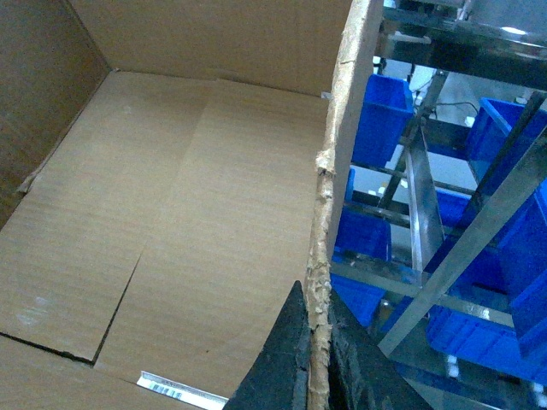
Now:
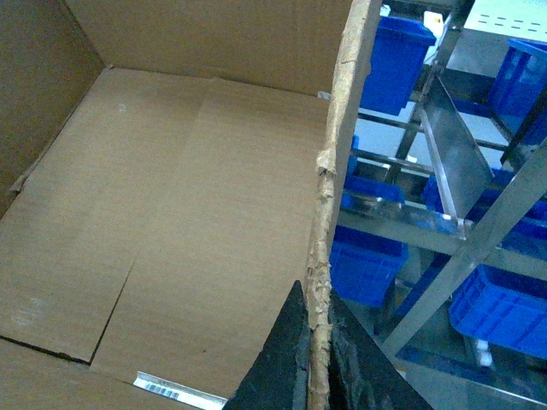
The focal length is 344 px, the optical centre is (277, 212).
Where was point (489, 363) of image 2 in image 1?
[456, 374]
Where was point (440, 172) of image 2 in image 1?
[415, 221]
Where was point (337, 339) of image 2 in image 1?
on the gripper
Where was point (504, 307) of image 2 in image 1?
[467, 330]
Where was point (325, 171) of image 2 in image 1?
moved
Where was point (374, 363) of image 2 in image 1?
on the gripper
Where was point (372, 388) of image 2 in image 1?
on the gripper
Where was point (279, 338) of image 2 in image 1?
on the gripper
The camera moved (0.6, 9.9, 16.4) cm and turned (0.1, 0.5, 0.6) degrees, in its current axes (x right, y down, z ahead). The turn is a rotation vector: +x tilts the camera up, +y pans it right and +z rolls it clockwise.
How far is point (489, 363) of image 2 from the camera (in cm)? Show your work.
Match in image 1: (456, 374)
Lens distortion: small
Without the rotation = (456, 374) rotated by (-0.1, -0.5, -0.6) degrees = (454, 372)
Disparity in x = 454 − 489 = -35 px
Pixels from centre = 454 − 277 = 177 px
Depth = (focal length × move right − pixels from centre × move ahead) / disparity = (344 × 0.6 − 177 × 16.4) / (-35) = (206.4 − 2902.8) / (-35) = -2696.4 / (-35) = 77.0 cm
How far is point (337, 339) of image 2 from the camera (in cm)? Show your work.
Match in image 1: it moves with the camera, so can't triangulate
Depth ≈ 7.4 cm
